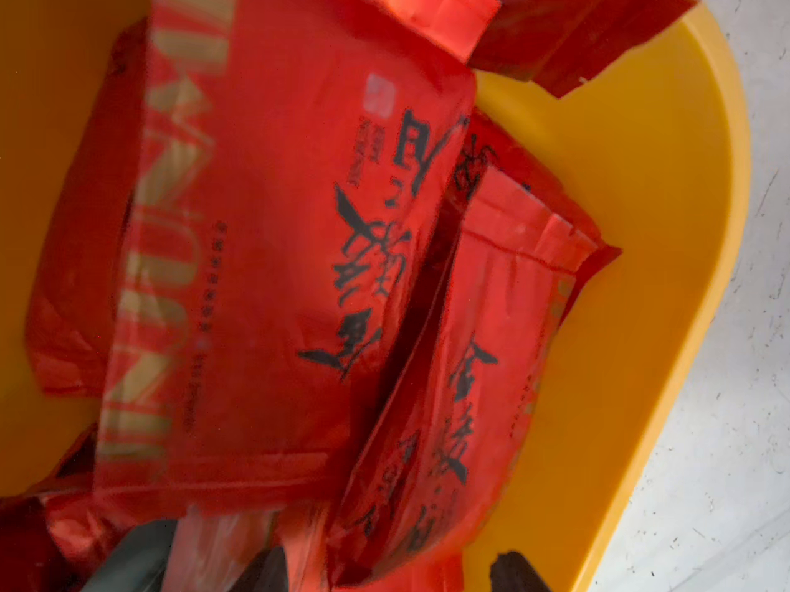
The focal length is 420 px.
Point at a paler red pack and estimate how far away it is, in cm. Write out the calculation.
Pixel: (307, 111)
Endpoints: (128, 232), (416, 267)
Size in pixels = √((416 - 128)² + (267 - 232)²) = 290 px
Actual size ≈ 4.9 cm
Depth = focal length · actual size / size in pixels = 420 · 4.9 / 290 = 7.1 cm
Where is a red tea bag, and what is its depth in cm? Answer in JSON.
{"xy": [75, 292], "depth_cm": 9.0}
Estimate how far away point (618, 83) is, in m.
0.107
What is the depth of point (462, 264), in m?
0.086
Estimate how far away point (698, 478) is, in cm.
21.7
